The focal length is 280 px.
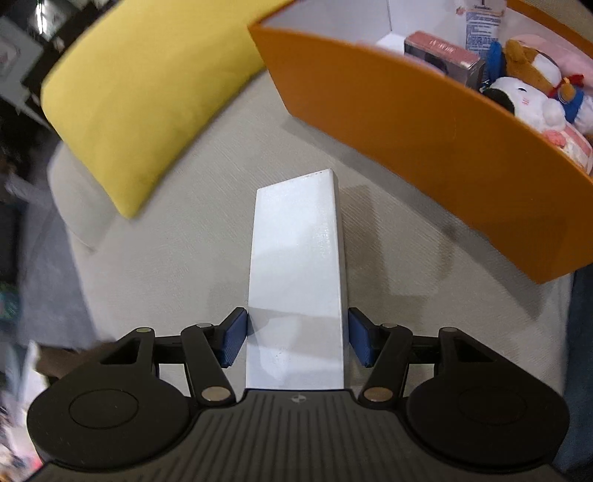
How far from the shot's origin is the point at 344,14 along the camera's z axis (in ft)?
0.747

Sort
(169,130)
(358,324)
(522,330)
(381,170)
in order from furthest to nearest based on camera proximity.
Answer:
(169,130)
(381,170)
(522,330)
(358,324)

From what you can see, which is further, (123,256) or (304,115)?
(123,256)

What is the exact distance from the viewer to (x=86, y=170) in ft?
1.165

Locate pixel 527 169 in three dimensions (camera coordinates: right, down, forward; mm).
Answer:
(107, -37, 102)

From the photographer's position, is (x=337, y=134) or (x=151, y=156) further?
(x=151, y=156)

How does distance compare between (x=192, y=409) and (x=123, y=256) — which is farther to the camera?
(x=123, y=256)

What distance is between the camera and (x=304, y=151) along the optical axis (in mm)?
264

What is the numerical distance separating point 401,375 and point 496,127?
0.114 meters

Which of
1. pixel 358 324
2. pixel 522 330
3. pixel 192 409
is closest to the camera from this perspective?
pixel 192 409

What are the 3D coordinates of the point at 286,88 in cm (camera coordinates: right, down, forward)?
(-2.2, -14.5, 22.9)

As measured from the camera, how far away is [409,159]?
0.189 metres

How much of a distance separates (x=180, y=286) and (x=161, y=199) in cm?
12.6

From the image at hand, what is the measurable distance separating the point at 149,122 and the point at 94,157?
0.097 m

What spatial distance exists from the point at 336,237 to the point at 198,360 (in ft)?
0.301

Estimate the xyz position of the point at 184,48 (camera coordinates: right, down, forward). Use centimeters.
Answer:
(-15.8, -24.8, 26.0)

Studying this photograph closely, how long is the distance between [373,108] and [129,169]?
0.300 metres

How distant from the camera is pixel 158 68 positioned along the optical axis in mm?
260

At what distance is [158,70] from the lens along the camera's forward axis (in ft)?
0.856

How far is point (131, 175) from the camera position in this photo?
29.7 cm

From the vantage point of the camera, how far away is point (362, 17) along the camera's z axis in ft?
0.803

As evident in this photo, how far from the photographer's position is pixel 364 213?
228 millimetres

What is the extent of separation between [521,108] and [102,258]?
55.0cm
